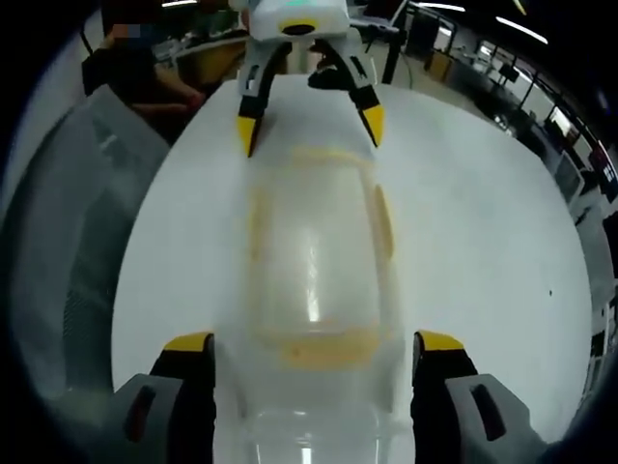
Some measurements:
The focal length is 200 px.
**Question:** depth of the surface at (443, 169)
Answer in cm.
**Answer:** 22.3 centimetres

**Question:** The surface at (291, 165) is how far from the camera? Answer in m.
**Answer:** 0.205 metres

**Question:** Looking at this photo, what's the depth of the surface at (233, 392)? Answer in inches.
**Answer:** 4.3 inches

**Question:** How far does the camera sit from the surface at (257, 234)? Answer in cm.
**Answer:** 16.8 centimetres

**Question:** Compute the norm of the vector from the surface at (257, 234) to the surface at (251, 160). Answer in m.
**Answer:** 0.094 metres

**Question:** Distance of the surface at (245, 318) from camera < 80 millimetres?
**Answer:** nope

